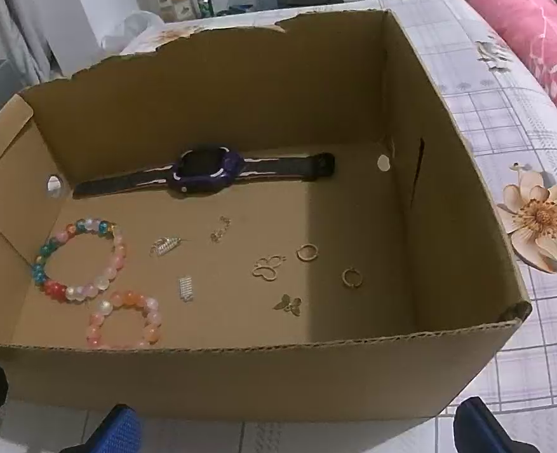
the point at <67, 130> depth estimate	29.4 centimetres.
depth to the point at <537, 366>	16.2 centimetres.
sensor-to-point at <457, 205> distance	13.0 centimetres.
